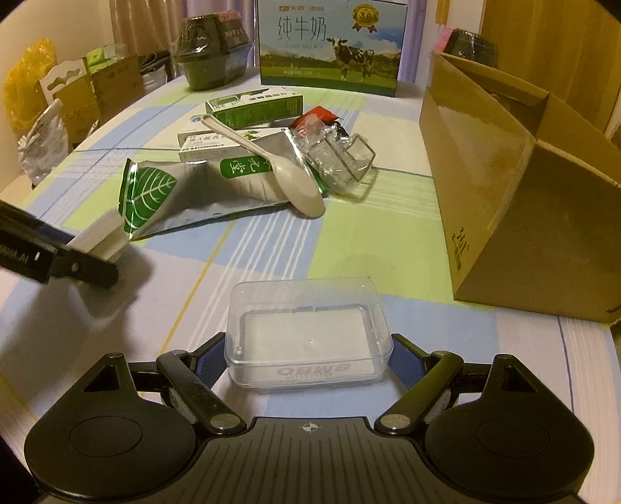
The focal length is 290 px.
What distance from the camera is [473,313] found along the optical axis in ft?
0.619

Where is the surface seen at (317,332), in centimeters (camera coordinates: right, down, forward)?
(0.5, 3.4, 15.3)

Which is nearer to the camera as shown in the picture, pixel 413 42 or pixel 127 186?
pixel 127 186

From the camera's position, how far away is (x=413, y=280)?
0.208m

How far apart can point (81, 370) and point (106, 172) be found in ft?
0.949

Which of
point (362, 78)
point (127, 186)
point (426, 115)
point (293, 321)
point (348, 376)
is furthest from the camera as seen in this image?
point (362, 78)

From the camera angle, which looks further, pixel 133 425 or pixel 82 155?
pixel 82 155

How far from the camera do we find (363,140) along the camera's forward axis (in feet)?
0.933

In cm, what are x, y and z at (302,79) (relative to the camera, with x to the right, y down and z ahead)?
(-1.3, -37.3, 48.9)

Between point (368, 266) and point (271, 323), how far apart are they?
9.4 cm

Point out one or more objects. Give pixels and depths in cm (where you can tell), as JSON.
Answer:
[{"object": "green leaf", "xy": [150, 192], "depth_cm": 22.5}, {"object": "dark bowl container", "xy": [210, 54], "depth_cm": 43.2}, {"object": "white spoon", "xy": [287, 175], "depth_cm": 23.7}, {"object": "open brown cardboard box", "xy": [505, 202], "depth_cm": 12.9}, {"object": "milk carton box", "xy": [330, 47], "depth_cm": 42.4}, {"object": "clear plastic box", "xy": [309, 335]}]

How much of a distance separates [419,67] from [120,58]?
1449mm

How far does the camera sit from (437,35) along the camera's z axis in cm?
74.3

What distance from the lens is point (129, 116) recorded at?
0.447 metres

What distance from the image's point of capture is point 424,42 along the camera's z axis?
37.20 inches

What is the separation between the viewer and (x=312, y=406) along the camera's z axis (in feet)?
0.479

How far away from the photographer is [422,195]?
0.279 m

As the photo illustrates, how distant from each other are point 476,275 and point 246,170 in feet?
0.651
